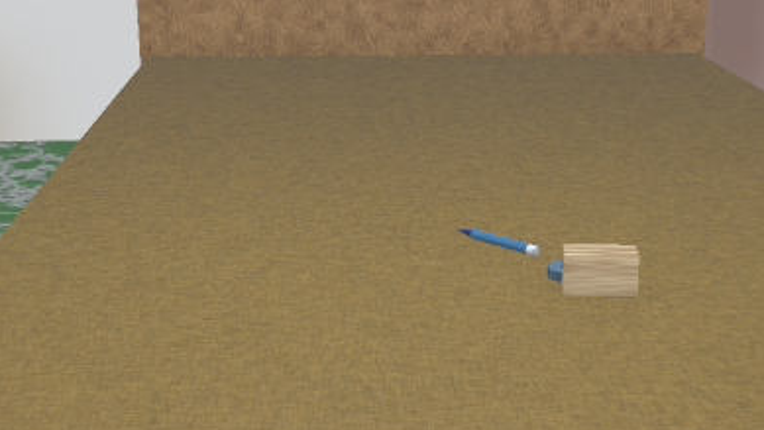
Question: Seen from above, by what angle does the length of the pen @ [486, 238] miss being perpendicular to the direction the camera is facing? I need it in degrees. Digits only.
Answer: 49

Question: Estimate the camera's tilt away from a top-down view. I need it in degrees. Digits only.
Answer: 75

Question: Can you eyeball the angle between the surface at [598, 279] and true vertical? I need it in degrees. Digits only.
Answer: 0

